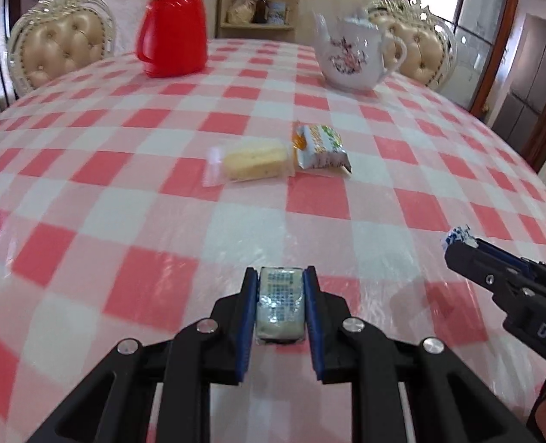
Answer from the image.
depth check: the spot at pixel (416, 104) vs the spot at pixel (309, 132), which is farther the spot at pixel (416, 104)
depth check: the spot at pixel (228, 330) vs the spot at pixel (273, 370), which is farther the spot at pixel (273, 370)
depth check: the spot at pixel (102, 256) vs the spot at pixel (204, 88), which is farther the spot at pixel (204, 88)
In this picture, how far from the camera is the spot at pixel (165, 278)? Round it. about 16 centimeters
